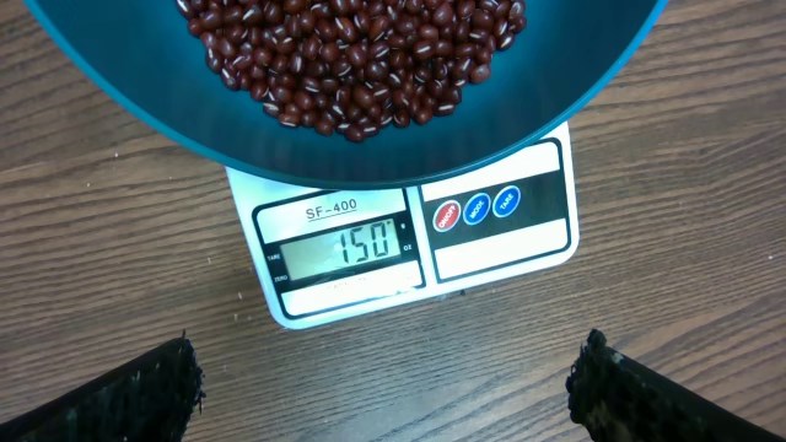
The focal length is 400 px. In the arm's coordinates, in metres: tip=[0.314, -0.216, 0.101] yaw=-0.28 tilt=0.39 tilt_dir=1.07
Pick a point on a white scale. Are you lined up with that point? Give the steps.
White scale: pixel (361, 252)
Where the gripper would land: (375, 278)
Offset right in the image ≈ -0.007 m
Offset up in the image ≈ 0.013 m
Image right, in the arm's axes = (cos(yaw), sin(yaw)) = (cos(-0.28), sin(-0.28)) = (0.961, -0.276)
Image up, in the arm's axes = (-sin(yaw), cos(yaw)) = (0.276, 0.961)
Move = offset right · image right + offset up · image up = -0.007 · (0.961, -0.276) + 0.013 · (0.276, 0.961) = (-0.003, 0.014) m
New position = tip + move = (0.314, -0.216) + (-0.003, 0.014) = (0.311, -0.202) m
Distance to move = √((-0.003)² + 0.014²) = 0.014 m
Lined up (within 0.02 m)? 0.014 < 0.02, so yes
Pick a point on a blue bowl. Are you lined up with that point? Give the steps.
Blue bowl: pixel (124, 38)
Where the gripper would land: (375, 278)
Offset right in the image ≈ -0.073 m
Offset up in the image ≈ 0.082 m
Image right, in the arm's axes = (cos(yaw), sin(yaw)) = (cos(-0.28), sin(-0.28)) = (0.961, -0.276)
Image up, in the arm's axes = (-sin(yaw), cos(yaw)) = (0.276, 0.961)
Move = offset right · image right + offset up · image up = -0.073 · (0.961, -0.276) + 0.082 · (0.276, 0.961) = (-0.048, 0.099) m
New position = tip + move = (0.314, -0.216) + (-0.048, 0.099) = (0.266, -0.117) m
Distance to move = √((-0.048)² + 0.099²) = 0.110 m
Lined up (within 0.02 m)? 0.110 ≥ 0.02, so no
